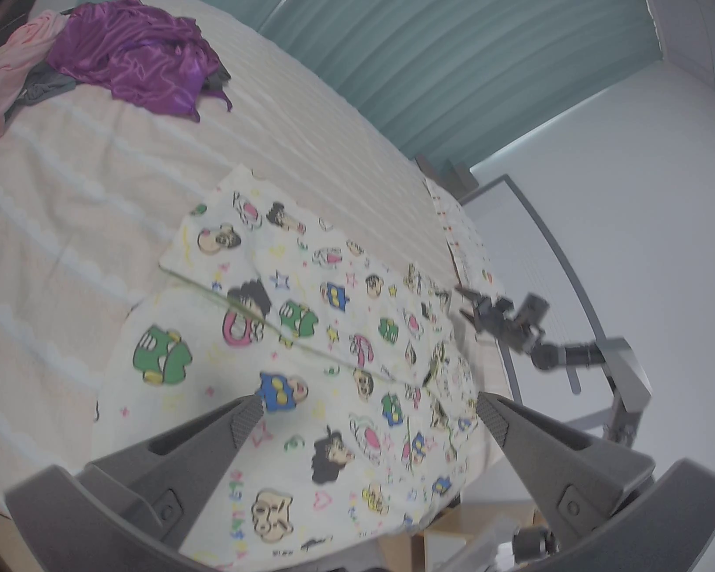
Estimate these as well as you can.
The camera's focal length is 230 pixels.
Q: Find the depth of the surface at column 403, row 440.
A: About 29.1 cm.
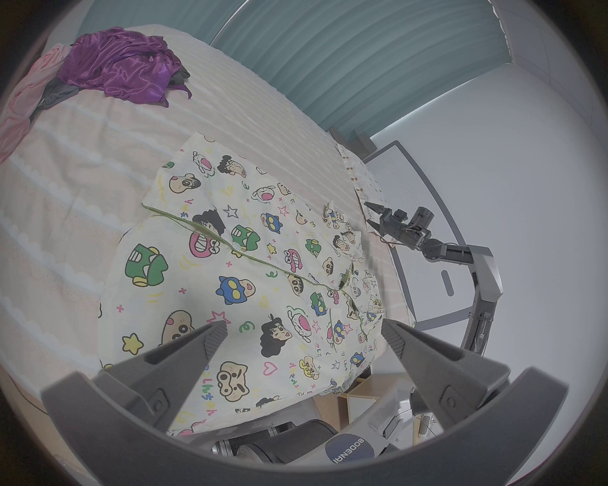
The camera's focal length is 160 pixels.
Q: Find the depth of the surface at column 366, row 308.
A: About 44.8 cm.
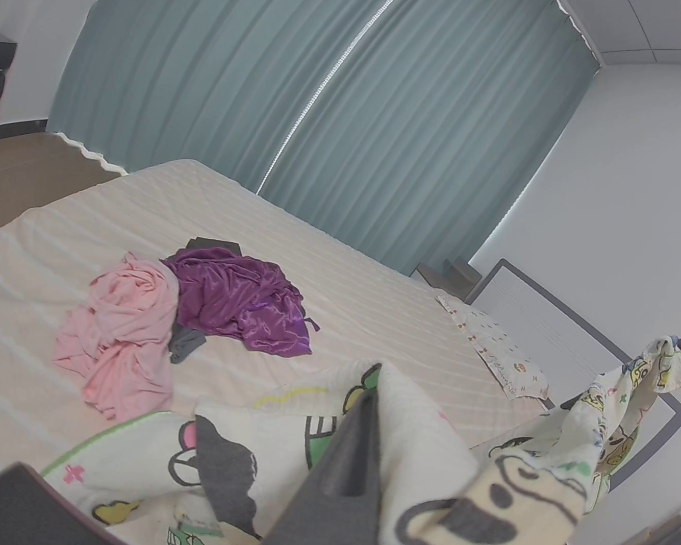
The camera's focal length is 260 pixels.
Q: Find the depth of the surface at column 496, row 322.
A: About 146.5 cm.
